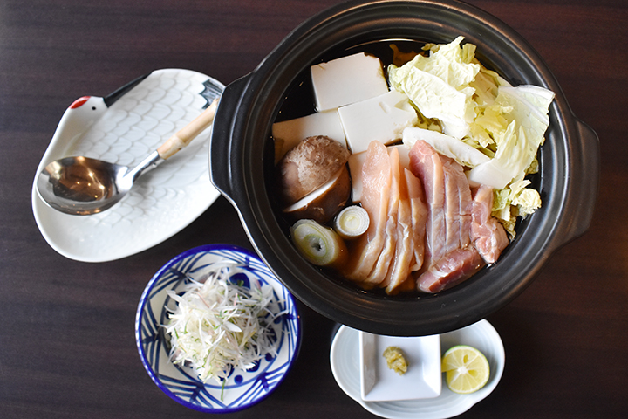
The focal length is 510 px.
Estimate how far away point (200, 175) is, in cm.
41.0
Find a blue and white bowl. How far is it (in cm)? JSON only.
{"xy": [187, 377], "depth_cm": 40.1}
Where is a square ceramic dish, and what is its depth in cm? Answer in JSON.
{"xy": [392, 381], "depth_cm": 40.9}
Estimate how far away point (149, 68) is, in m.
0.425
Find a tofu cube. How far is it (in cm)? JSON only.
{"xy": [347, 80], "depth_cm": 35.1}
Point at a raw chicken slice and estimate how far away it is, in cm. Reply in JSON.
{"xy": [374, 209], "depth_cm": 34.4}
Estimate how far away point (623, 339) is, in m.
0.413
